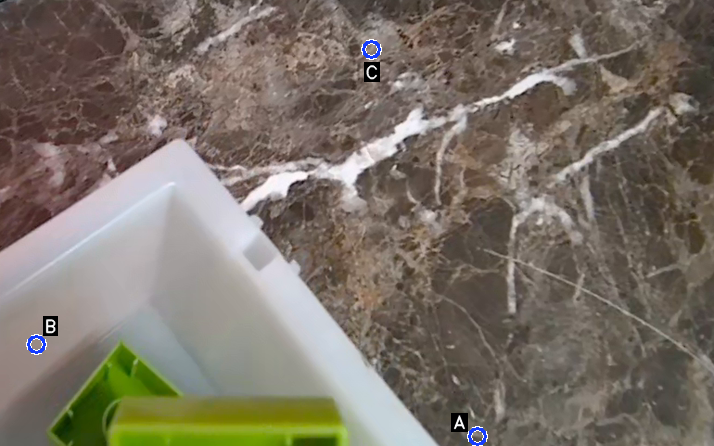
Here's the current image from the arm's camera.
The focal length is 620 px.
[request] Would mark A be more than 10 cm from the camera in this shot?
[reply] Yep.
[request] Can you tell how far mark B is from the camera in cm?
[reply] 15.3 cm.
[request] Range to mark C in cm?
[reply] 29.6 cm.
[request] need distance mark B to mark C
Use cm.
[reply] 20.0 cm.
